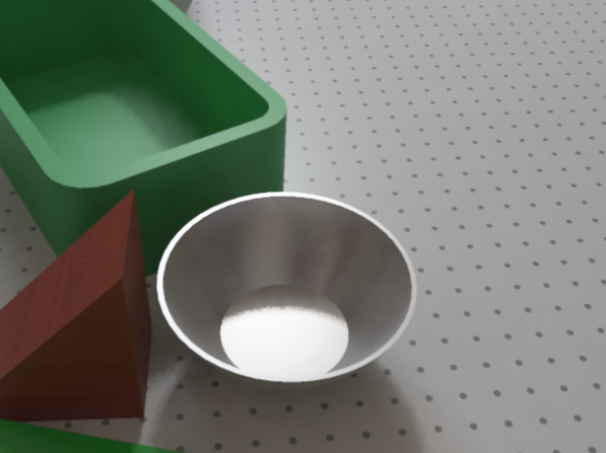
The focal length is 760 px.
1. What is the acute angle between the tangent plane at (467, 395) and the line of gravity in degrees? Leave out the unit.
90
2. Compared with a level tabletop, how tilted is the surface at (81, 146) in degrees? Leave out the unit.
0
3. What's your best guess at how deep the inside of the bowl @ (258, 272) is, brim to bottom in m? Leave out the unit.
0.031
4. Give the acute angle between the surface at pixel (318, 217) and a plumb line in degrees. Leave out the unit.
28
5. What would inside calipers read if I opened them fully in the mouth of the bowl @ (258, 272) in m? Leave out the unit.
0.087
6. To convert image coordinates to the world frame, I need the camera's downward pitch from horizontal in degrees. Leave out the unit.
42
